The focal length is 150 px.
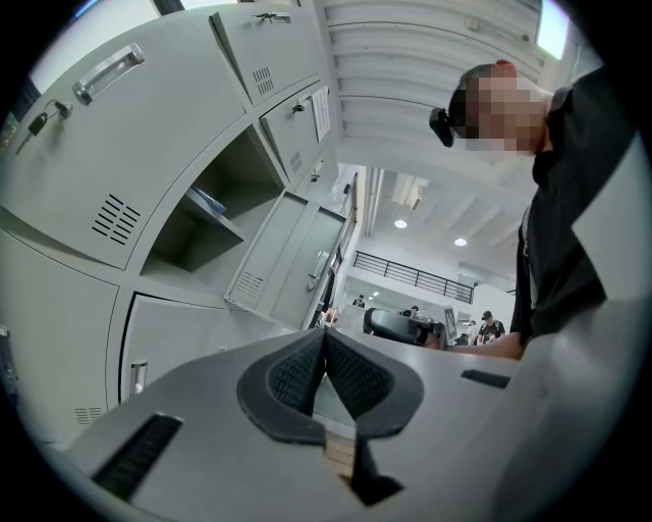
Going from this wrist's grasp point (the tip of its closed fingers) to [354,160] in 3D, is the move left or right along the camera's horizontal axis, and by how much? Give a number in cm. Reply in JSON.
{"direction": "right", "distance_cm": 33.9}

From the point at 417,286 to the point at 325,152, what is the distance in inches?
254.65

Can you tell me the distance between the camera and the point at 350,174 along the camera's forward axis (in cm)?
275.8

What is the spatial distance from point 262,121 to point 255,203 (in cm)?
30.1

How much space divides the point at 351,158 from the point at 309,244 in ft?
5.404

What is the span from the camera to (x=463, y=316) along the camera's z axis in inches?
188.33

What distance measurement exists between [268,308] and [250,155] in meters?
0.488

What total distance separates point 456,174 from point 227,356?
204.8 centimetres

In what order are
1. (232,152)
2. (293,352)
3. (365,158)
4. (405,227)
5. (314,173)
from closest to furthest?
(293,352)
(232,152)
(314,173)
(365,158)
(405,227)

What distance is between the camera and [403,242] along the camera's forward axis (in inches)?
243.38

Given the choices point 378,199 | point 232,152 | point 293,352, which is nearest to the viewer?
point 293,352

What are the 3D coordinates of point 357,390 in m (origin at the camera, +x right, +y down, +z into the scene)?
(0.019, 0.078, 0.072)

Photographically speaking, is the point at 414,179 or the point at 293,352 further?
the point at 414,179

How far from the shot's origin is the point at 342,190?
8.419 feet

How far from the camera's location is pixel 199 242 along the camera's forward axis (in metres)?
0.533

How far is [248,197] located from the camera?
57.1 cm

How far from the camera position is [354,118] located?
1358mm

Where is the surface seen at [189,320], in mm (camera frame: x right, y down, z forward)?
(-337, 157, 295)

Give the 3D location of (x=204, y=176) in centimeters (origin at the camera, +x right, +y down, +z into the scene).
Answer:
(-52.3, -35.1, 51.9)

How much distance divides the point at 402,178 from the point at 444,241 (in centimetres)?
327.2

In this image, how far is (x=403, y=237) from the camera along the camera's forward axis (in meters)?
6.122

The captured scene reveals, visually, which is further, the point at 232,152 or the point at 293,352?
the point at 232,152

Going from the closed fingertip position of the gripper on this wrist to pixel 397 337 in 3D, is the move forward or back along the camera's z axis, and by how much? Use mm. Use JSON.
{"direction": "forward", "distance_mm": 73}

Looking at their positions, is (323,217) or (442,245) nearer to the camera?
(323,217)

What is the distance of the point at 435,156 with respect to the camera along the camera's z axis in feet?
4.176

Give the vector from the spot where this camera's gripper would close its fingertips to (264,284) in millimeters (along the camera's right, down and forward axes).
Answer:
(-192, 29, 335)

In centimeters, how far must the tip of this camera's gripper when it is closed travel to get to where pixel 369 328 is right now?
10.6
